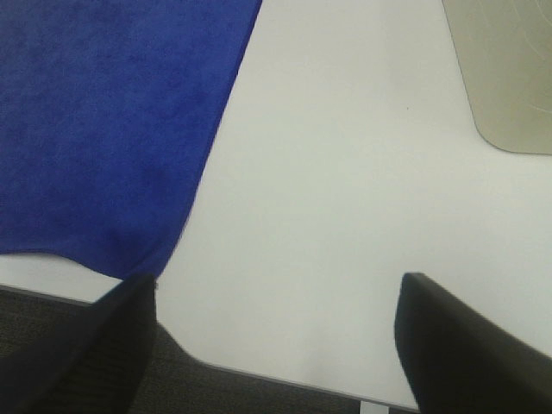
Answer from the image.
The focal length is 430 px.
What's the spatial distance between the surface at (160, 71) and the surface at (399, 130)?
~24.7 centimeters

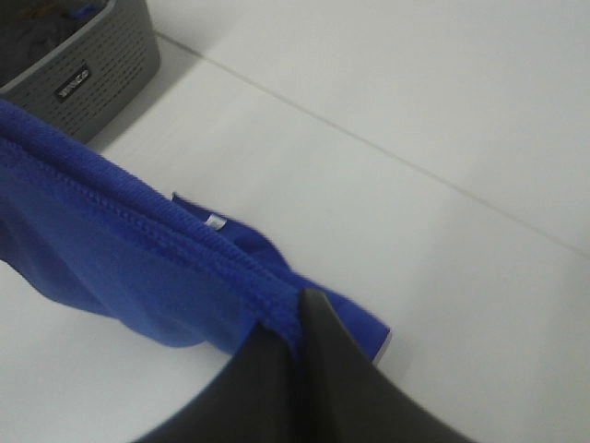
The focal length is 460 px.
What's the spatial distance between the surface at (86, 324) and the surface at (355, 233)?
~34.3 centimeters

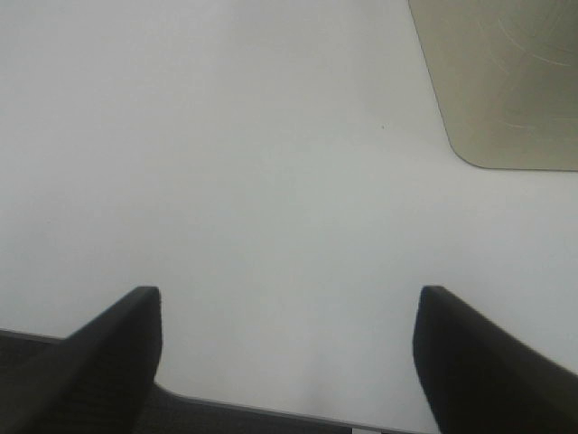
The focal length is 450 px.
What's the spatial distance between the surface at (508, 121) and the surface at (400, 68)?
~16.4 centimeters

